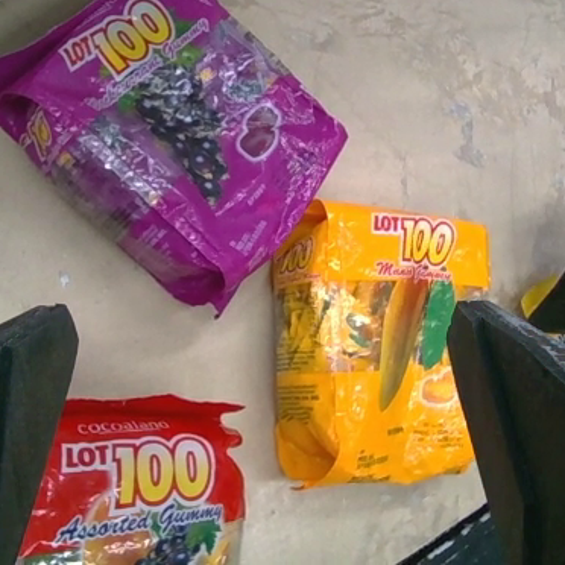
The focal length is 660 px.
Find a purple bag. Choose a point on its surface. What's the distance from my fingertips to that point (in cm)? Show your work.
Where the fingertips would meet: pixel (264, 317), depth ≈ 14.8 cm
Purple bag: pixel (161, 116), depth ≈ 35.3 cm
Ahead = object depth − fingertip depth = 35.3 − 14.8 = 20.5 cm
Right of the fingertips ≈ -6.6 cm
Down from the fingertips ≈ -7.4 cm
Total distance = √(ahead² + right² + down²) = √(20.5² + (-6.6)² + (-7.4)²) = 22.8 cm
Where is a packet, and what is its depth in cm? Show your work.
Location: (375, 269)
Opposite edges: (380, 210), (380, 480)
Size in pixels = 480 − 210 = 270 px
True size ≈ 15.3 cm
Distance from the camera = focal length × true size / size in pixels = 660 × 15.3 / 270 = 37.4 cm
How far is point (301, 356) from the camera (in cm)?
36.3
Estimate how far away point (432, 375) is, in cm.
39.6
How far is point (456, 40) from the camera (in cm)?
57.4
